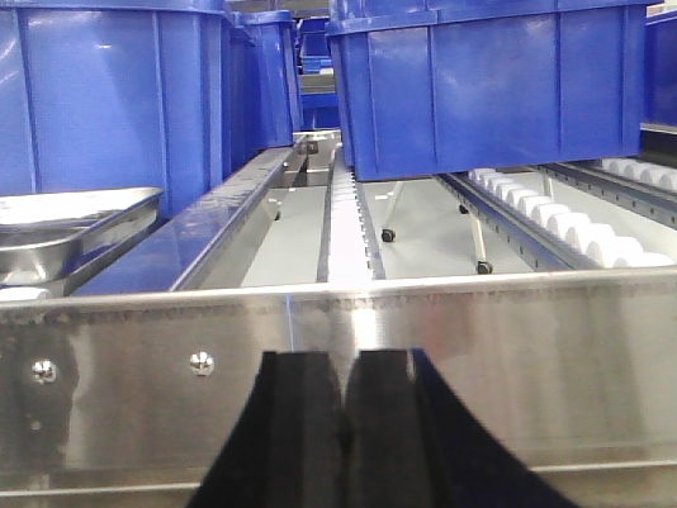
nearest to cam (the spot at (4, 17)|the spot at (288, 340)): the spot at (288, 340)
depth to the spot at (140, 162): 50.5 centimetres
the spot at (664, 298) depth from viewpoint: 22.8 centimetres
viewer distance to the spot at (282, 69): 102.0 centimetres
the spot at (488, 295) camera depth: 23.0 centimetres
